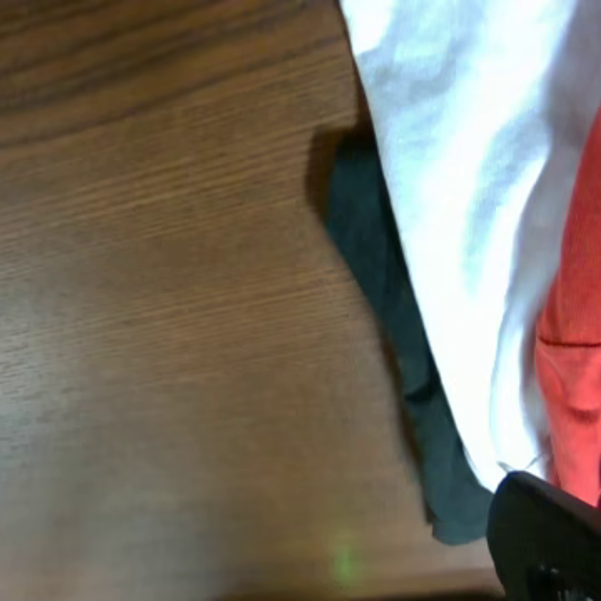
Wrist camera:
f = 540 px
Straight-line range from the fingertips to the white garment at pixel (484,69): 5 in.
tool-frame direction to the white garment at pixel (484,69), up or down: Up.
